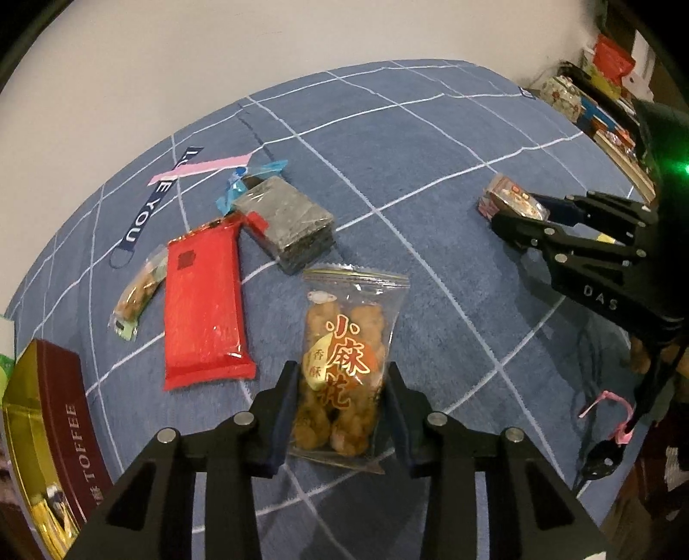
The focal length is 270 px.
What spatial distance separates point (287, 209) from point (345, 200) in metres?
0.051

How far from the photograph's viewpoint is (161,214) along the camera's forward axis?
19.3 centimetres

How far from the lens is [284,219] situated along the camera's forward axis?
0.461 ft

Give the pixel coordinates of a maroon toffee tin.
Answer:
(65, 422)

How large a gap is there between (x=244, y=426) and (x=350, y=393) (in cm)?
4.5

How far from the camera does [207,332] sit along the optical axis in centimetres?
12.9

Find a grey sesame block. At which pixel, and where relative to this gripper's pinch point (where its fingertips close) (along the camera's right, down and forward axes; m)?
(289, 220), offset (-0.028, -0.077, 0.010)

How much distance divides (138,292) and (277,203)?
11.8cm

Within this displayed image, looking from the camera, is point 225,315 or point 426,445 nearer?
point 426,445

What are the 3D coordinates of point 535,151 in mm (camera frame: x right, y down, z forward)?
(221, -163, 202)

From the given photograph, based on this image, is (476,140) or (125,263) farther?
(476,140)

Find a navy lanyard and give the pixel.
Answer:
[159, 194]

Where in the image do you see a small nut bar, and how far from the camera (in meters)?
(138, 293), 0.149 meters

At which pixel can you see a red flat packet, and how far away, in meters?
(203, 310), 0.133 meters

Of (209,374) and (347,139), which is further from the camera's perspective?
(347,139)

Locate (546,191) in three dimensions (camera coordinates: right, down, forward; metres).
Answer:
(0.194, -0.099, 0.177)

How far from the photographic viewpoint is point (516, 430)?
0.062 meters

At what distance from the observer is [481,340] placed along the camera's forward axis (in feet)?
0.431

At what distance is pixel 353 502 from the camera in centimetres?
10.3

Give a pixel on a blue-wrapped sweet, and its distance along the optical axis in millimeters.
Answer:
(241, 185), 159 millimeters

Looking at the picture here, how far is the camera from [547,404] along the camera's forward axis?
11.0cm

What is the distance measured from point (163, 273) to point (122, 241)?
0.095 meters

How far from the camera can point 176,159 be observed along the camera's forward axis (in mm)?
229
